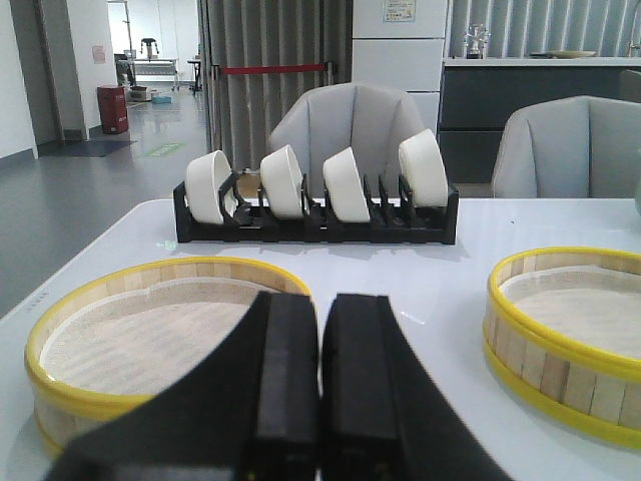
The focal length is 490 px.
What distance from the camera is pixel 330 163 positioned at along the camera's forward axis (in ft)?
2.351

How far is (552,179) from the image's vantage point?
3.487ft

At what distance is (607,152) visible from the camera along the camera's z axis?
1.058 metres

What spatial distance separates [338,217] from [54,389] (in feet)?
1.489

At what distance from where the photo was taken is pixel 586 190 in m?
1.073

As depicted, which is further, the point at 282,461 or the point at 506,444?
the point at 506,444

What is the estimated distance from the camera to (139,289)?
49.1 centimetres

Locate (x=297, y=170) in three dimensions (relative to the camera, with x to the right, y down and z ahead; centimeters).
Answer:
(-3.7, -7.5, 78.1)

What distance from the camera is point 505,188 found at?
3.224 feet

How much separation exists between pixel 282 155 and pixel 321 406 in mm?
662

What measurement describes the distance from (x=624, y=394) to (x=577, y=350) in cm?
4.0

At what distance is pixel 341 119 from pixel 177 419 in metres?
1.550

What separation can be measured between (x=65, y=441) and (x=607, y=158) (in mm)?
1100

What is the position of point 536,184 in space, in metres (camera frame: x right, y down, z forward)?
(0.458, -0.071, 1.053)

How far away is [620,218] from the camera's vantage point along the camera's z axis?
821 millimetres

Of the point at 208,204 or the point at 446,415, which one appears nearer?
the point at 446,415

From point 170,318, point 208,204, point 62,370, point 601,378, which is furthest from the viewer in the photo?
point 208,204

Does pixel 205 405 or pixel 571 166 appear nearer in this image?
pixel 205 405

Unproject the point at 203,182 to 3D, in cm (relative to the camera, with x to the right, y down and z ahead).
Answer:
(-16.8, -5.0, 70.1)

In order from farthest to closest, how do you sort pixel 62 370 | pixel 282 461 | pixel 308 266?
pixel 308 266
pixel 62 370
pixel 282 461

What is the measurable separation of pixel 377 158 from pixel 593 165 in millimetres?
621

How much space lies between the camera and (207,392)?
76mm

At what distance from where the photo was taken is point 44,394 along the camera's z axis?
0.324m
